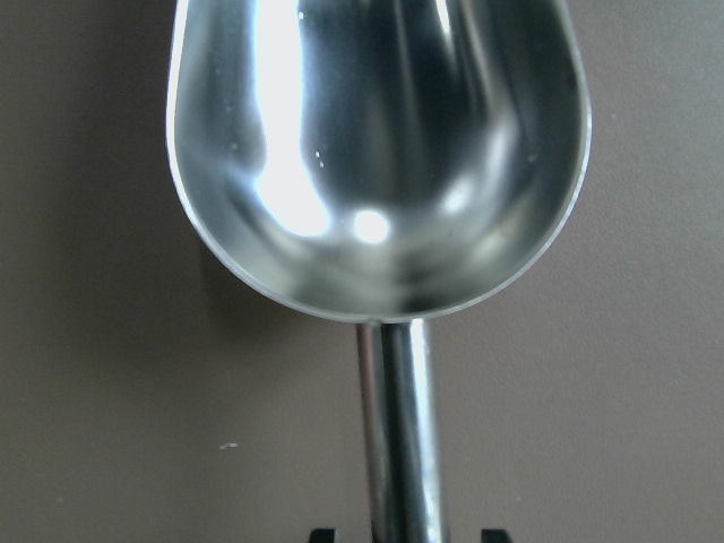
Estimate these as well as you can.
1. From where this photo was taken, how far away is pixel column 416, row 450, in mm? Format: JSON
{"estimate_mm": 114}
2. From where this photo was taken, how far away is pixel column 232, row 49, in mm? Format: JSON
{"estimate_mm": 125}
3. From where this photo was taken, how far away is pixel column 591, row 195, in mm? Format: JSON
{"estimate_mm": 163}
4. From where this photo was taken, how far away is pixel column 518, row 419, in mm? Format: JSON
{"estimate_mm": 171}
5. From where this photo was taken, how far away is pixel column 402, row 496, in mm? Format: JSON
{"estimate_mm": 111}
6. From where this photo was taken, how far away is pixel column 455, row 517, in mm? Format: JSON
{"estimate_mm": 174}
